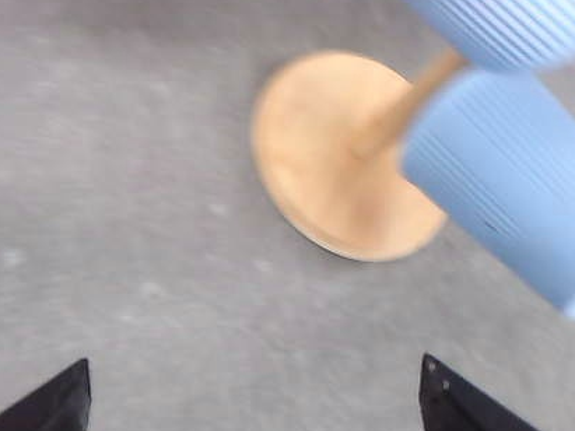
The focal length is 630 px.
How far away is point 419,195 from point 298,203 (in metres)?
0.095

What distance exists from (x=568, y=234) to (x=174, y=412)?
0.223 meters

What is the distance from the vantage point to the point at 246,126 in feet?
1.421

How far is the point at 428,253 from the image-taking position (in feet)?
1.504

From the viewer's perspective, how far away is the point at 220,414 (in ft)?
1.186

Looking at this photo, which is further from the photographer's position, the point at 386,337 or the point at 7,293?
the point at 386,337

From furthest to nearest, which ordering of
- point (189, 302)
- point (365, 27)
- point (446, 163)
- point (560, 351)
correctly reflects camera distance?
point (365, 27) → point (560, 351) → point (189, 302) → point (446, 163)

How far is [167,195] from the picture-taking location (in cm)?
39.4

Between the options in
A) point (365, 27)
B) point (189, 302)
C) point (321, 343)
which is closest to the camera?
point (189, 302)

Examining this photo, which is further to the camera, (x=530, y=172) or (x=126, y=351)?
(x=126, y=351)

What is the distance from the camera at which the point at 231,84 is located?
440 millimetres

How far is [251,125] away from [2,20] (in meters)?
0.169

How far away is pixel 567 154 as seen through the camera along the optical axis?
0.989ft

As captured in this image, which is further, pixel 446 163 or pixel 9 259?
pixel 9 259

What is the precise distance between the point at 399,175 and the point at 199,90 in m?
0.152

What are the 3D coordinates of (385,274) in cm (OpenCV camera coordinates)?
(6.7, 4.1, 43.8)

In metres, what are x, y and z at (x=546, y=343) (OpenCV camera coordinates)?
(0.188, 0.093, 0.473)

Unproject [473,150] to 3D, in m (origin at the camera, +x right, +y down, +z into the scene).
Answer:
(0.090, -0.032, 0.314)

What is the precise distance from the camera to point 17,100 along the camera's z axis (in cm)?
37.6

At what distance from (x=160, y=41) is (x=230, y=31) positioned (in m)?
0.053

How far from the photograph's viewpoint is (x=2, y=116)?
14.53 inches

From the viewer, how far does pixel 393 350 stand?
421mm

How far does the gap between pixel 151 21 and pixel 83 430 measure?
1.195ft
